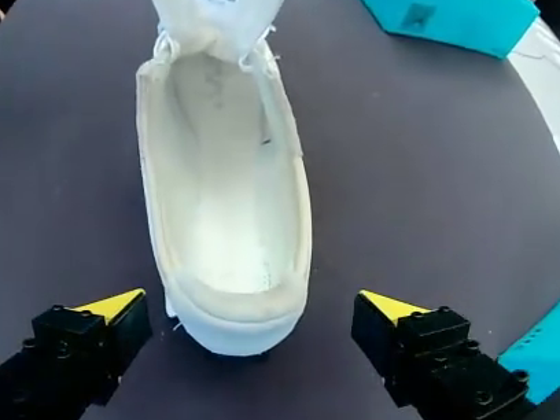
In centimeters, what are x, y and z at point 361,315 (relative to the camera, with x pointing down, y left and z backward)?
(4.1, -3.2, -10.4)

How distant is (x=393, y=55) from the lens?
303mm

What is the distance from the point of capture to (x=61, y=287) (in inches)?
6.81

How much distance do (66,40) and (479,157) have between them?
530 mm

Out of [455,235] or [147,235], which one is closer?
[147,235]

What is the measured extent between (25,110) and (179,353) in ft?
0.976

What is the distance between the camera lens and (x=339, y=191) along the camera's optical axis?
0.232 m

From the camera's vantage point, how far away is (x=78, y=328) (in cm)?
6.2

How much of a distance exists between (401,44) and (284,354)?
1.241 feet

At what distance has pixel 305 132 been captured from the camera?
245 millimetres

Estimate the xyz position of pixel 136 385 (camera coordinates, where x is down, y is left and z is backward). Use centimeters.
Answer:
(13.0, 9.9, -16.3)

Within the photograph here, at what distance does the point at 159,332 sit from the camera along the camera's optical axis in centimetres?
17.9

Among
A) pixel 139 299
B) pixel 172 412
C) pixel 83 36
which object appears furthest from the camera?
pixel 83 36

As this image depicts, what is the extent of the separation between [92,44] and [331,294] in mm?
369

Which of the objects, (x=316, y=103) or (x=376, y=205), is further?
(x=316, y=103)

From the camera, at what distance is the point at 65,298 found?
17.1 centimetres

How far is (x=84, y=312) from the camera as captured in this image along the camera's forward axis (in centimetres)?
7.3

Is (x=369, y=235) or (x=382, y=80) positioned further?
(x=382, y=80)

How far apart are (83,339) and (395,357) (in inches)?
3.56

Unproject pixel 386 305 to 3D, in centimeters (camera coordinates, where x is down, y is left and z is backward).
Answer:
(3.4, -3.8, -9.4)

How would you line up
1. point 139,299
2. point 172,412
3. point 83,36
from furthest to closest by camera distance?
point 83,36 → point 172,412 → point 139,299

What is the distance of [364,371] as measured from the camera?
190 millimetres

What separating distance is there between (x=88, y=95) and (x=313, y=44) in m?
0.250
